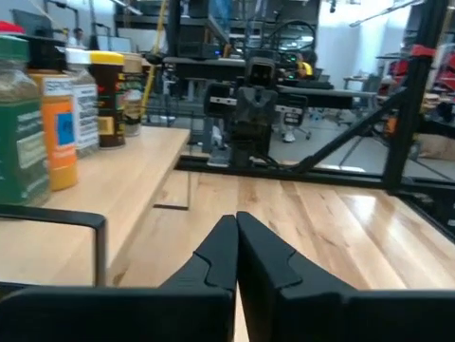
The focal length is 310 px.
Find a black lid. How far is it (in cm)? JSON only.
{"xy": [46, 48], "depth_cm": 20.7}
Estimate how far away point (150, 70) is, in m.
1.224
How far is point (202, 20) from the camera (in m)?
1.129
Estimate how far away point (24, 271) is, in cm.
15.1
